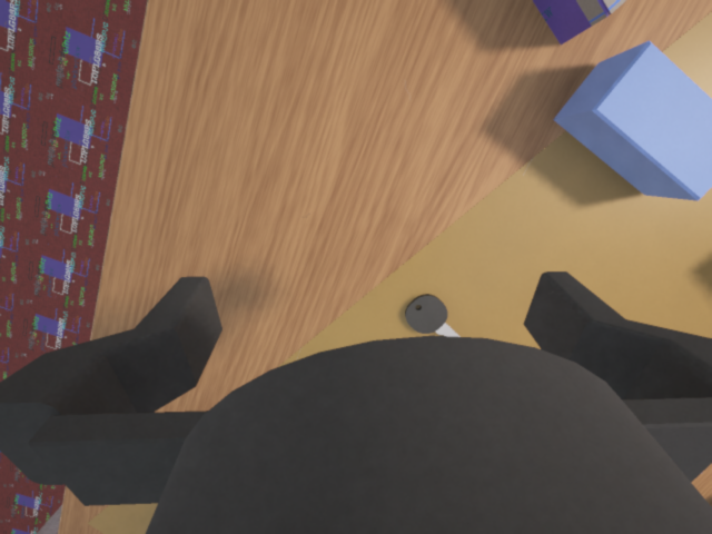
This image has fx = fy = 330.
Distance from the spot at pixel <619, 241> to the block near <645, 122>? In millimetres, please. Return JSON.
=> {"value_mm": 73}
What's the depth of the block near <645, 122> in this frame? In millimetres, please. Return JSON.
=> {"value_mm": 141}
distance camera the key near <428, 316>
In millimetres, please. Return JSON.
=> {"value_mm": 203}
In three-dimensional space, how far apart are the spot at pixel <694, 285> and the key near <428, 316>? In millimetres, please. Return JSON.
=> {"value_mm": 160}
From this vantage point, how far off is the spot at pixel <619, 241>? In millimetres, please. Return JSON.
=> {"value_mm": 189}
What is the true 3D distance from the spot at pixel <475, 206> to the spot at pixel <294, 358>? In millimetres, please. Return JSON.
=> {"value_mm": 149}
